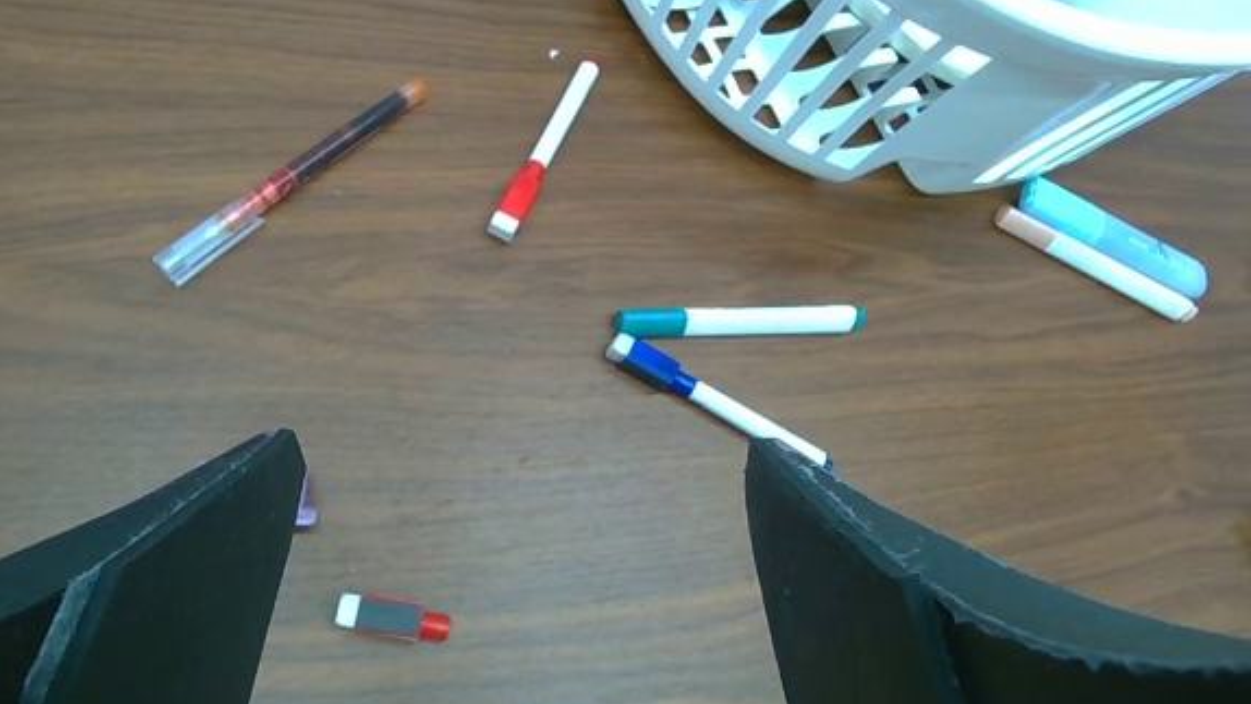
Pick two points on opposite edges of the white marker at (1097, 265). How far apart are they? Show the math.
Physical size ≈ 12.5 cm
Endpoints: (999, 214), (1194, 317)
Apparent size = √((1194 - 999)² + (317 - 214)²) = 221 px
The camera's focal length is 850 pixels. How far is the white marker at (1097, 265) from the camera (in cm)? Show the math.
Depth = focal length × physical size / apparent size = 850 × 12.5 / 221 = 48.1 cm
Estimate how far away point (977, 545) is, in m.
0.39
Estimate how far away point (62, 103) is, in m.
0.35
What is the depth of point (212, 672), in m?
0.11
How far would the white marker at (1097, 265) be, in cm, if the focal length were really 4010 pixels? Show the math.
Depth = focal length × physical size / apparent size = 4010 × 12.5 / 221 = 226.8 cm
